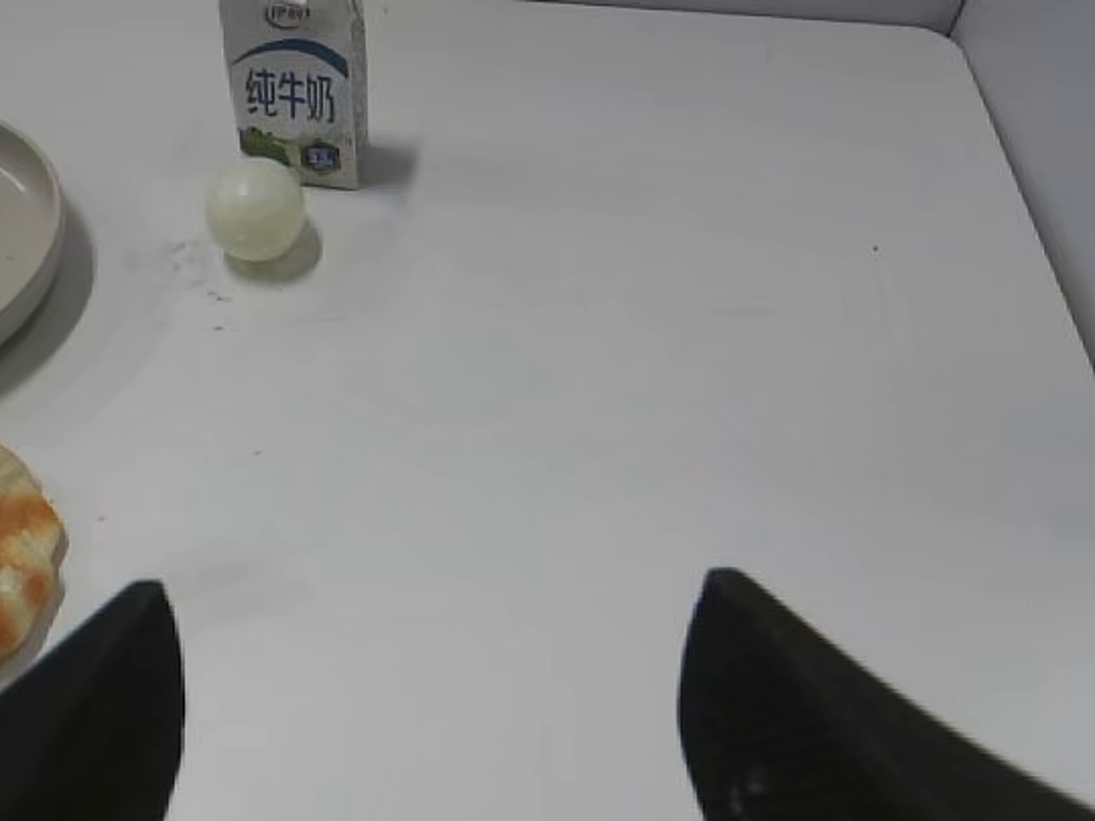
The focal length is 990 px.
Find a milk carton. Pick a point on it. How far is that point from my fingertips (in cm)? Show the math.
Where the fingertips would meet: at (439, 659), depth ≈ 12.1 cm
Milk carton: at (297, 86), depth ≈ 46.3 cm
Forward = object depth - fingertip depth = 46.3 - 12.1 = 34.2 cm
Right of the fingertips ≈ -6.9 cm
Down from the fingertips ≈ -19.4 cm
Distance = √(forward² + right² + down²) = √(34.2² + (-6.9)² + (-19.4)²) = 39.9 cm
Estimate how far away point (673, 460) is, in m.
0.405
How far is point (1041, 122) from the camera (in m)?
0.502
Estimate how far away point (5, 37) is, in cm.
61.2
